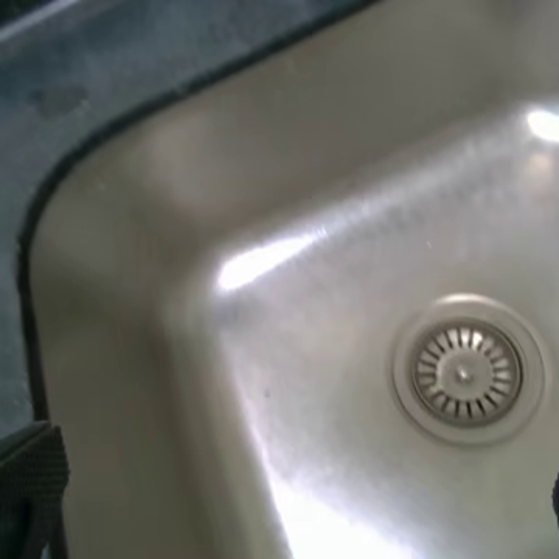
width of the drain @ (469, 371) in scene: 10.8 cm
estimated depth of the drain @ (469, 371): 37.8 cm
